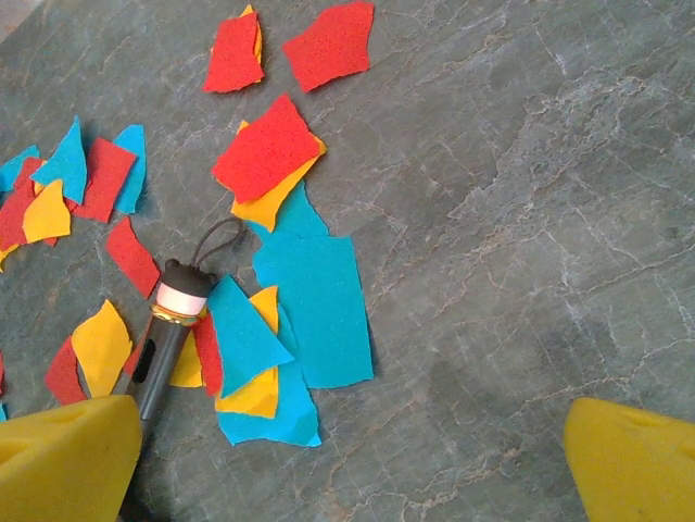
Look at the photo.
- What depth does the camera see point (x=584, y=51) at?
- 19 centimeters from the camera.
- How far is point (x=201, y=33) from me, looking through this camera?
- Estimated at 32 centimeters.
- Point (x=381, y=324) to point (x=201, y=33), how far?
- Approximately 26 centimeters.
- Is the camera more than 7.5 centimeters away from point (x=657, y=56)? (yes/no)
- Yes.
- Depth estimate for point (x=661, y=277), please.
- It's roughly 16 centimeters from the lens.
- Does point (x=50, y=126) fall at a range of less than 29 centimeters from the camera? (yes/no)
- No.
